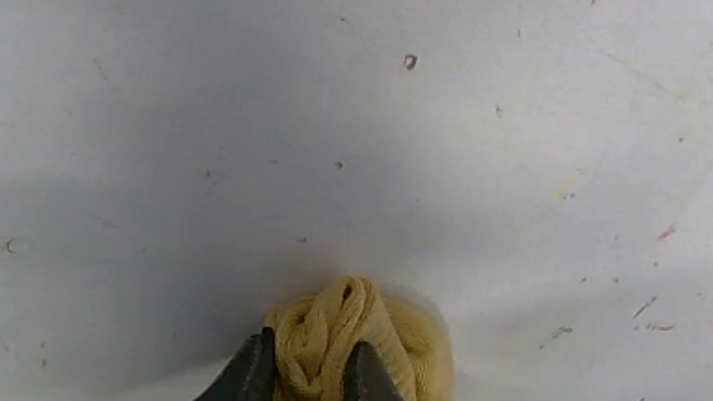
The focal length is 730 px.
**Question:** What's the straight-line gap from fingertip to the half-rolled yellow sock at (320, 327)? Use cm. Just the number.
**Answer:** 0.7

